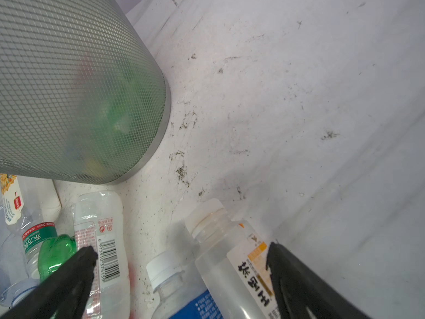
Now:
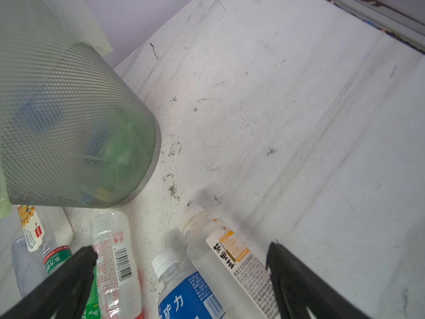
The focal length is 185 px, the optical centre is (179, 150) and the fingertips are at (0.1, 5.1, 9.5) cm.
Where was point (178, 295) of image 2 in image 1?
out of view
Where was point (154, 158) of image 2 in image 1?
[160, 130]
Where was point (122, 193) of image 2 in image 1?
[117, 168]
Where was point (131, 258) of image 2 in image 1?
[121, 252]
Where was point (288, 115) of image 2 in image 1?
[362, 84]
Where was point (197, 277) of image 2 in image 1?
[207, 300]
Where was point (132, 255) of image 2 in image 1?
[123, 248]
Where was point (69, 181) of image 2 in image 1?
[52, 147]
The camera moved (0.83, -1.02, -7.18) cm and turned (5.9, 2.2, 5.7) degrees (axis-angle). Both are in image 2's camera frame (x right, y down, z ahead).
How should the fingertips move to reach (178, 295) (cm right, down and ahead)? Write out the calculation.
Match in image 1: out of view, so can't triangulate
Depth ≈ 19.0 cm
Right of the camera ≈ -0.1 cm
Down from the camera ≈ 13.9 cm
Offset = (right, down, depth) − fingertips = (-0.1, 13.9, 19.0) − (0.1, 5.1, 9.5) = (-0.2, 8.8, 9.5) cm
Between the fingers? no
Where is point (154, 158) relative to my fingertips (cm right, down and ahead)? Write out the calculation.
Match in image 1: (160, 130)
Lens distortion: small
Without the rotation = (160, 130) rotated by (-5.9, -2.2, -5.7) degrees = (152, 151)
Shift in y = 151 − 158 = -7 px, too small to triangulate
Depth ≈ 33.0 cm
Right of the camera = (x − centre x) × depth / focal length = (154 − 179) × 33.0 / 185 = -4.5 cm
Down from the camera = (y − centre y) × depth / focal length = (158 − 150) × 33.0 / 185 = 1.4 cm
Offset = (right, down, depth) − fingertips = (-4.5, 1.4, 33.0) − (0.1, 5.1, 9.5) = (-4.6, -3.7, 23.5) cm
Between the fingers? no
